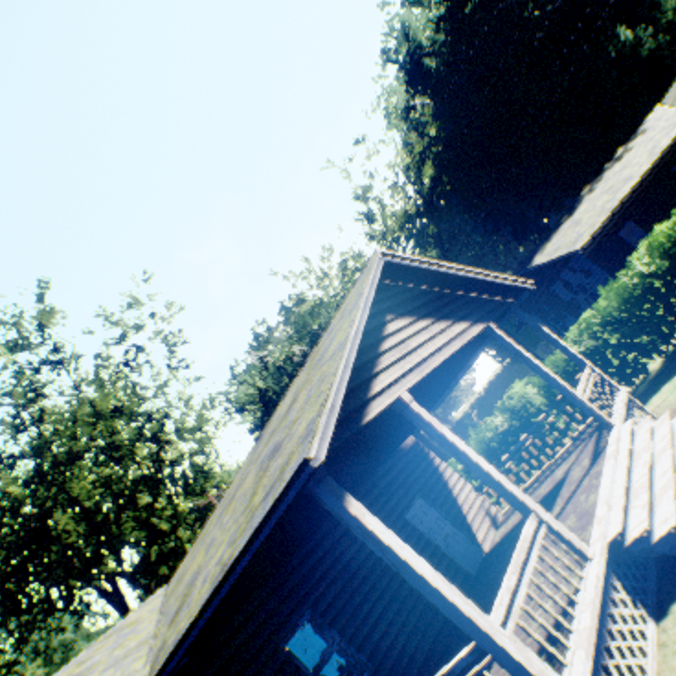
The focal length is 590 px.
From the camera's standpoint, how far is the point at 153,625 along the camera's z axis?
11170 mm

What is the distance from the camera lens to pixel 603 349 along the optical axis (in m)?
17.6

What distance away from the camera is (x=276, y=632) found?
1017cm

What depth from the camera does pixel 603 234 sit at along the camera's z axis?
91.5ft

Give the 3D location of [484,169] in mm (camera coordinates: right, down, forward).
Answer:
(11951, -13440, 46812)

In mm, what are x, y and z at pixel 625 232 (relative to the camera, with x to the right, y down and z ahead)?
(19875, -7225, 38660)

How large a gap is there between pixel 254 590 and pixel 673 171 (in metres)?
29.2

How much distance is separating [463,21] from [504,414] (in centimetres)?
3641

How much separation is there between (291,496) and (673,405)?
11176 mm

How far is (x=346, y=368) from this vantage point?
7.11 m

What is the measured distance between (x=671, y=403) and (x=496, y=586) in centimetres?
631

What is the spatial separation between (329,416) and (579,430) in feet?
34.8

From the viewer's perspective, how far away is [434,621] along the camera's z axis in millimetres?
11938

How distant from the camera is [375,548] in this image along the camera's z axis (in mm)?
5951

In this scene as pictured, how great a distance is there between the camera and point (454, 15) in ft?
150

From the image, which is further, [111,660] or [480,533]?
[480,533]

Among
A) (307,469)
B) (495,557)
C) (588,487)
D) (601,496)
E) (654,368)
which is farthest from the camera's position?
(654,368)

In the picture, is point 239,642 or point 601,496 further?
point 239,642

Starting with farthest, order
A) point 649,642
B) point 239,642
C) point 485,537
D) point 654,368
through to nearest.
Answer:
point 654,368 > point 485,537 > point 239,642 > point 649,642

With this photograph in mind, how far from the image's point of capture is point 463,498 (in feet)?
52.0

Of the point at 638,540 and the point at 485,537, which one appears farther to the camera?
the point at 485,537

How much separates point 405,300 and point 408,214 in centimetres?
3173

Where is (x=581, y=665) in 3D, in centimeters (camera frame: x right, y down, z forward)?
(250, 336, 562)
